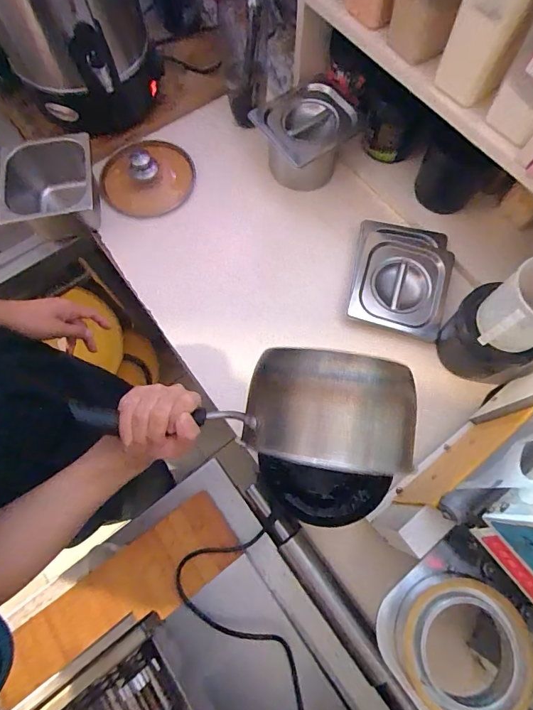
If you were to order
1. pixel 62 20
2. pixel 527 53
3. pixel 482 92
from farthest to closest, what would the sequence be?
pixel 62 20 → pixel 482 92 → pixel 527 53

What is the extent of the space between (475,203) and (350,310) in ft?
1.160

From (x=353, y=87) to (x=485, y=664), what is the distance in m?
0.935

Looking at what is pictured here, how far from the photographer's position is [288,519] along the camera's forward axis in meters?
0.588

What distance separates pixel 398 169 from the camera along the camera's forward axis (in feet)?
2.612

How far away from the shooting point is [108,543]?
602 mm

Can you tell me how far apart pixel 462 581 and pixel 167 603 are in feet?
1.233

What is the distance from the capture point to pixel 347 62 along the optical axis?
2.438 feet

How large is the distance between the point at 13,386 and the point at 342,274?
1.775ft

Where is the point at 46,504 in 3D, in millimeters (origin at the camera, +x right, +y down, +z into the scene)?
(-221, 150, 412)

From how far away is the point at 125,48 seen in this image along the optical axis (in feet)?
2.735

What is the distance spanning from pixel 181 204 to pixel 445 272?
539mm

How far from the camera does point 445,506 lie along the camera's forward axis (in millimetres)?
408

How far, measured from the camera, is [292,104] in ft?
2.515

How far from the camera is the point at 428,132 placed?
2.241 ft

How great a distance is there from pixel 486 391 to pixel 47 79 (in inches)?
38.08

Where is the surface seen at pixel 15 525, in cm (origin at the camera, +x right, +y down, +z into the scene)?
(-24.1, 16.4, 39.5)

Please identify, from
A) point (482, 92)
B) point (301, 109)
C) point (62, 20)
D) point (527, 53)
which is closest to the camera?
point (527, 53)

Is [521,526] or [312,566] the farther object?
[312,566]

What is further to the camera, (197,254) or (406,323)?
(197,254)

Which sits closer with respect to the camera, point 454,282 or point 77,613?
point 77,613

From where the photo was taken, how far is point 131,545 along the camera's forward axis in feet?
1.974

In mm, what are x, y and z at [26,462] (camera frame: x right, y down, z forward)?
(-269, 120, 458)
